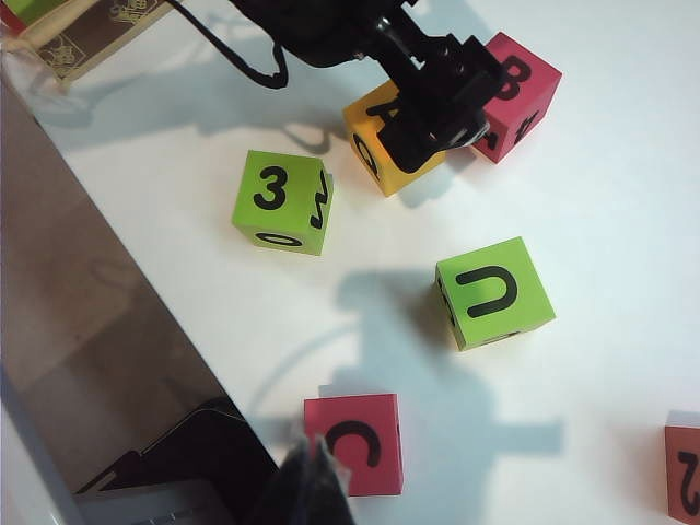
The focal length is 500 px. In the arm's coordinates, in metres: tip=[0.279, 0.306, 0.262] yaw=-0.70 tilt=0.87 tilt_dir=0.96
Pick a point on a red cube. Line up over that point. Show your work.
Red cube: pixel (514, 112)
Where the gripper would land: (378, 434)
Gap right in the image ≈ 0.084 m
Gap up in the image ≈ 0.192 m
Image right, in the arm's axes = (cos(yaw), sin(yaw)) = (cos(-0.70), sin(-0.70)) = (0.765, -0.644)
Image up, in the arm's axes = (-sin(yaw), cos(yaw)) = (0.644, 0.765)
Move = gap right × image right + gap up × image up = 0.084 × (0.765, -0.644) + 0.192 × (0.644, 0.765) = (0.188, 0.093) m
Target = tip + move = (0.279, 0.306) + (0.188, 0.093) = (0.467, 0.399) m
Distance to move = √(0.188² + 0.093²) = 0.210 m
Already lined up (within 0.02 m)? 0.210 ≥ 0.02, so no
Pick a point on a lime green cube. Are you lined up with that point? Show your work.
Lime green cube: pixel (494, 295)
Where the gripper would land: (378, 434)
Gap right in the image ≈ 0.066 m
Gap up in the image ≈ 0.077 m
Image right, in the arm's axes = (cos(yaw), sin(yaw)) = (cos(-0.70), sin(-0.70)) = (0.765, -0.644)
Image up, in the arm's axes = (-sin(yaw), cos(yaw)) = (0.644, 0.765)
Move = gap right × image right + gap up × image up = 0.066 × (0.765, -0.644) + 0.077 × (0.644, 0.765) = (0.100, 0.016) m
Target = tip + move = (0.279, 0.306) + (0.100, 0.016) = (0.379, 0.322) m
Distance to move = √(0.100² + 0.016²) = 0.101 m
Lined up (within 0.02 m)? 0.101 ≥ 0.02, so no
